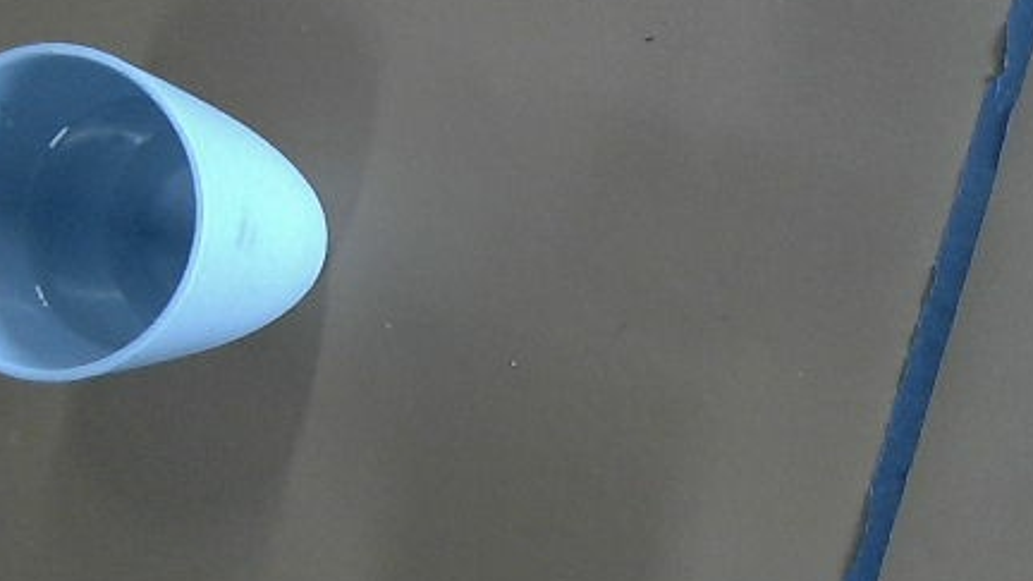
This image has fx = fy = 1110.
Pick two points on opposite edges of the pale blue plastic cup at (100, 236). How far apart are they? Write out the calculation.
Real size ≈ 7.6 cm
Edge pixels: (30, 378), (175, 87)
Size in the image = √((175 − 30)² + (378 − 87)²) = 325 px
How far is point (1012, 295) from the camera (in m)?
0.33
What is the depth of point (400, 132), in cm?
35.5
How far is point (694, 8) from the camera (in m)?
0.34
